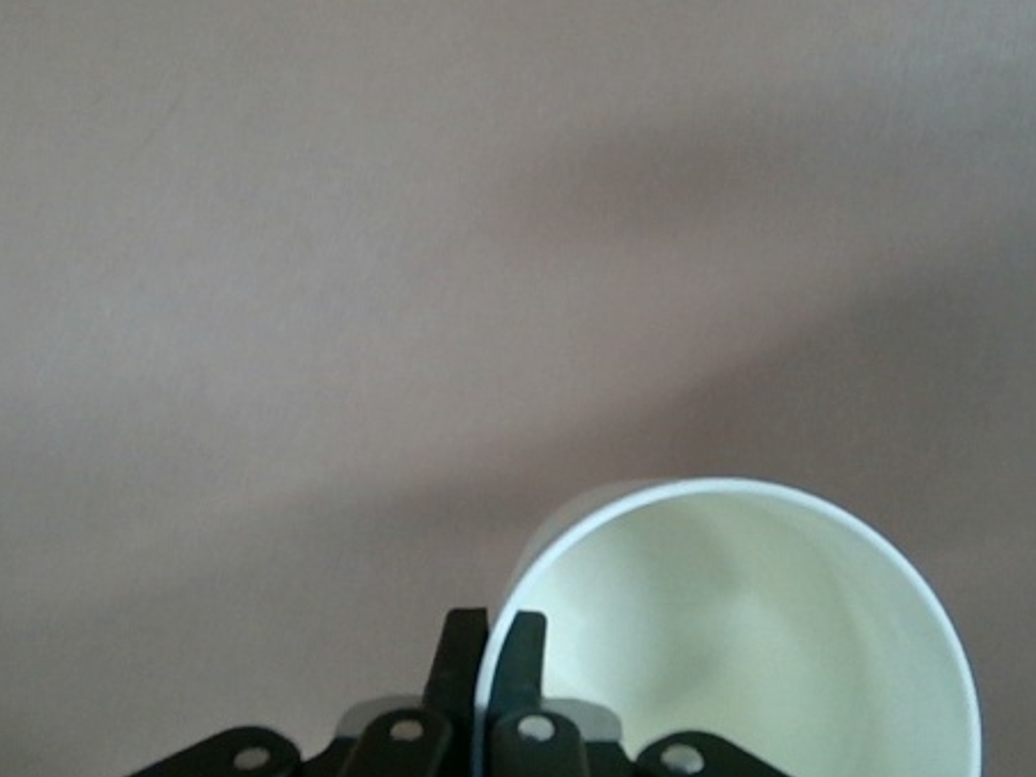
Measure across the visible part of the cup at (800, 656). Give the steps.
Real size ≈ 7.9 cm
Opposite edges: (517, 571), (978, 710)
Size in the image = √((978 - 517)² + (710 - 571)²) = 481 px
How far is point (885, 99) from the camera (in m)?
0.259
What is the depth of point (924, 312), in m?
0.268
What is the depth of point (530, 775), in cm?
10.7
